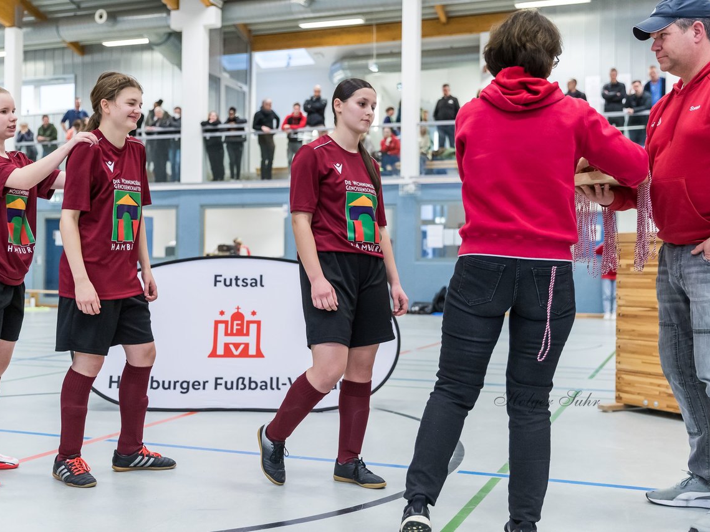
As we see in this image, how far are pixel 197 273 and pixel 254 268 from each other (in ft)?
1.21

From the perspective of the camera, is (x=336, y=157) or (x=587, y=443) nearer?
(x=336, y=157)

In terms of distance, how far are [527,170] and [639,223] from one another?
788 millimetres

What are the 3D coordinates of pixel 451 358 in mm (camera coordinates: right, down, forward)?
(287, 275, 2173)

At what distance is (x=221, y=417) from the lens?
4393mm

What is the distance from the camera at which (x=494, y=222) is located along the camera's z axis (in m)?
2.14

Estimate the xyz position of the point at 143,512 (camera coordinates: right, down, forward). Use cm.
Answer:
(-75, 87, 257)

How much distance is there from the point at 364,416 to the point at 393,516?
0.58m

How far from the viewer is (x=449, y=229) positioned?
657 inches

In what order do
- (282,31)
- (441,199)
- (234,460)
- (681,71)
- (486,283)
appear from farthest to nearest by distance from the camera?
(282,31) > (441,199) > (234,460) > (681,71) > (486,283)

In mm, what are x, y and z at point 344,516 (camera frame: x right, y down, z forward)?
(-37, 870, 2535)

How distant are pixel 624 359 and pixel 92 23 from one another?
60.4ft

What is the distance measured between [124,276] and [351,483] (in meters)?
1.27

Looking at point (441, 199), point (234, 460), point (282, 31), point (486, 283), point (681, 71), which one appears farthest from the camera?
point (282, 31)

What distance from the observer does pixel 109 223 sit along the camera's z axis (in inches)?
118

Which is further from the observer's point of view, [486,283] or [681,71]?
[681,71]

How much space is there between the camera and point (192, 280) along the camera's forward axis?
4.67 meters

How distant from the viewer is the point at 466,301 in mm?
2160

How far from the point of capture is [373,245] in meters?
3.00

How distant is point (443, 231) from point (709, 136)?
46.8ft

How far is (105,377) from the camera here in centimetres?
453

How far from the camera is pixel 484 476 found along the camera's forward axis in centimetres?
309

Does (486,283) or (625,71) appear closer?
(486,283)
